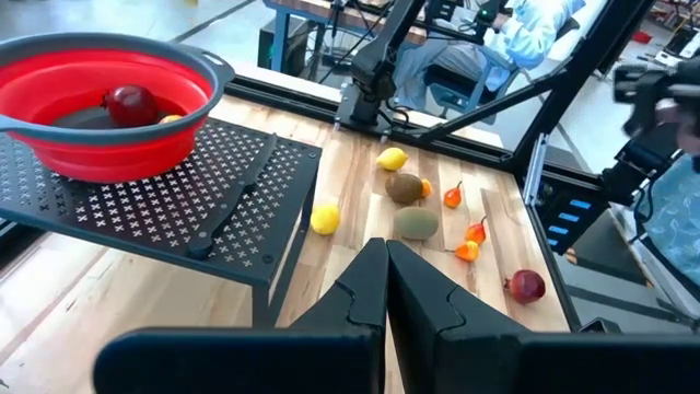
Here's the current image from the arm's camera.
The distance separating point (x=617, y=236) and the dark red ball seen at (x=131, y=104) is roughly 2.827 metres.
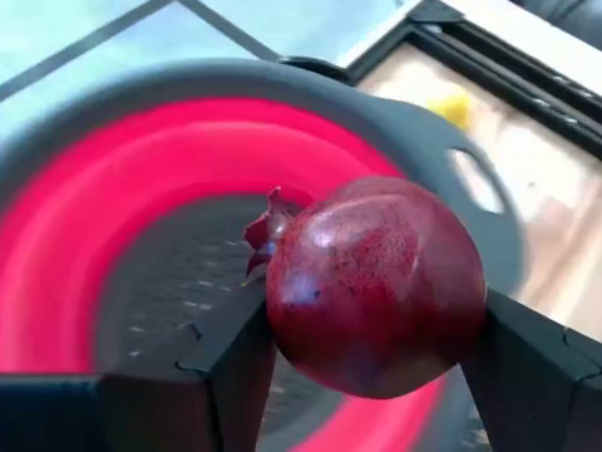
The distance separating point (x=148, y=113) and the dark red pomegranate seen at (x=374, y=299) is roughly 0.159 metres.
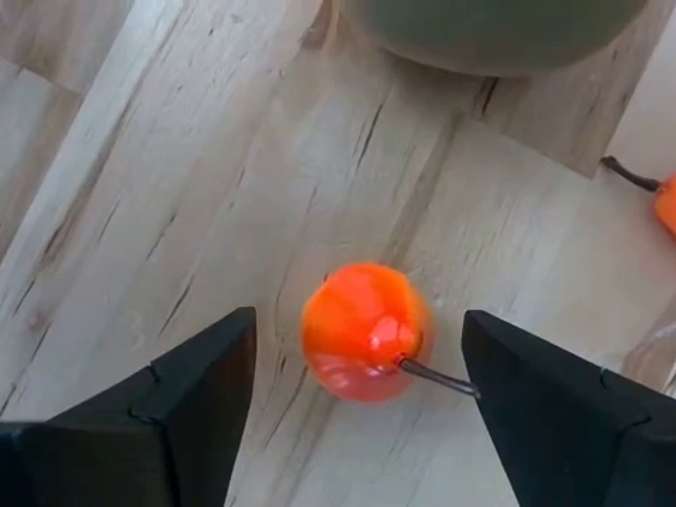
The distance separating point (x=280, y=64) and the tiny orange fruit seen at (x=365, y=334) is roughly 0.075 metres.
